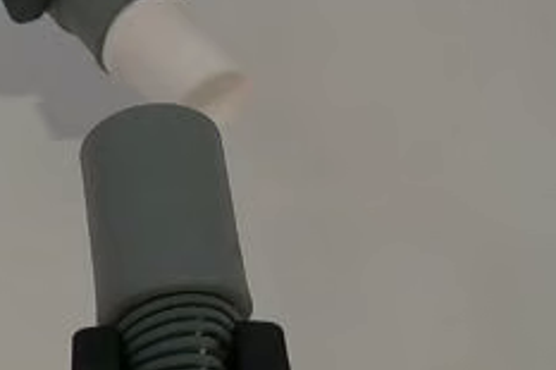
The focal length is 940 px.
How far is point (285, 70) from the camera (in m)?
0.374
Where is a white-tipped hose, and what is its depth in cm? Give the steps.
Pixel: (156, 51)
Edge pixels: (117, 15), (242, 103)
Apparent size = √((242 - 117)² + (103 - 15)²) = 153 px
Actual size ≈ 3.3 cm
Depth = focal length · actual size / apparent size = 940 · 3.3 / 153 = 20.3 cm
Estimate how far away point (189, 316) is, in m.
0.166
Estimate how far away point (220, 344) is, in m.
0.164
